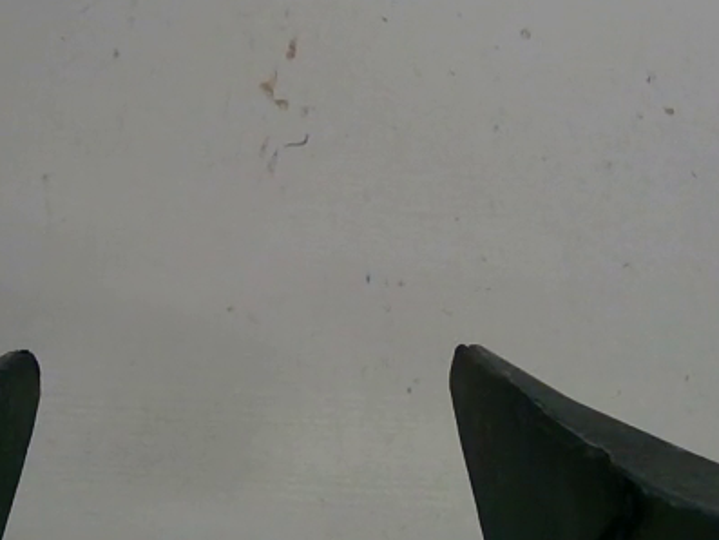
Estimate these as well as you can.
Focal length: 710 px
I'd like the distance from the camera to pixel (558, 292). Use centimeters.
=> 41.5
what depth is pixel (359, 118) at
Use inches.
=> 16.8
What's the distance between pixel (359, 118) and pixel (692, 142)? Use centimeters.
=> 22.4
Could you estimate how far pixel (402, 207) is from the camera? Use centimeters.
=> 41.0
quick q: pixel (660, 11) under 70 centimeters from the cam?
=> yes
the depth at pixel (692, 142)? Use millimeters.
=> 480
